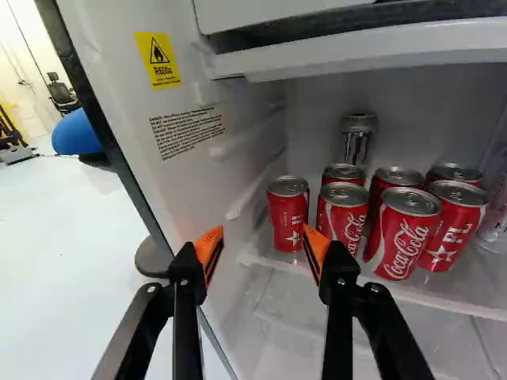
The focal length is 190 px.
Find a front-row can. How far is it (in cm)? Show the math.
Location: (343, 216)
Edge pixels: (322, 213), (364, 221)
Size in pixels = √((364 − 322)² + (221 − 213)²) = 43 px
Physical size ≈ 4.6 cm
Distance from the camera = focal length × physical size / size in pixels = 190 × 4.6 / 43 = 20.3 cm
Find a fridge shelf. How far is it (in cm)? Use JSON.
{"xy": [428, 299], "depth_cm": 21.1}
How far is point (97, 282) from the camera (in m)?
0.709
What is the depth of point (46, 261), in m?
0.830
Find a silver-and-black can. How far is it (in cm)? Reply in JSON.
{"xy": [359, 136], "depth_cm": 32.5}
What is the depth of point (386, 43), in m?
0.121
